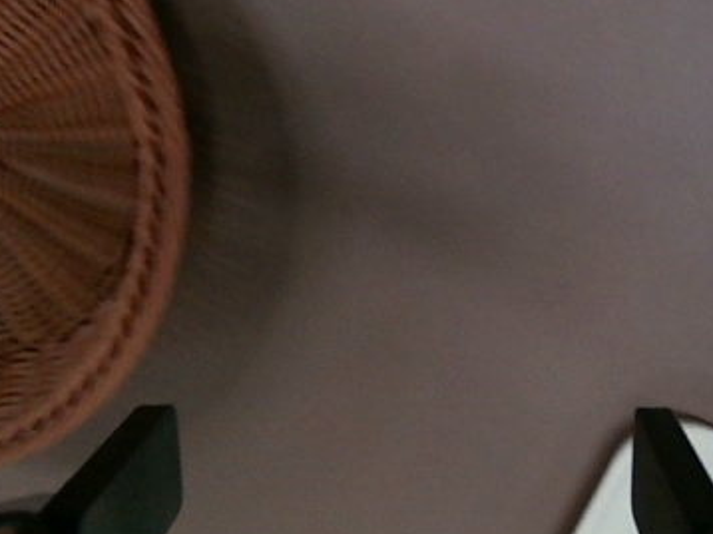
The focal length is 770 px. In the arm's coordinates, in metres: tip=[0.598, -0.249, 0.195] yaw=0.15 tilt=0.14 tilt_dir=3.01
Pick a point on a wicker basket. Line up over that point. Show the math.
Wicker basket: pixel (10, 148)
Spot straight below the gripper: (495, 232)
Error right in the image ~ -0.221 m
Error up in the image ~ 0.039 m
Image right, in the arm's axes = (cos(yaw), sin(yaw)) = (cos(0.15), sin(0.15)) = (0.989, 0.149)
Image up, in the arm's axes = (-sin(yaw), cos(yaw)) = (-0.149, 0.989)
Move = error right * image right + error up * image up = -0.221 * (0.989, 0.149) + 0.039 * (-0.149, 0.989) = (-0.224, 0.006) m
Goal = tip + move = (0.598, -0.249) + (-0.224, 0.006) = (0.374, -0.243) m
Distance to move = sqrt((-0.224)**2 + 0.006**2) = 0.224 m
Already lined up (within 0.02 m)? 0.224 >= 0.02, so no
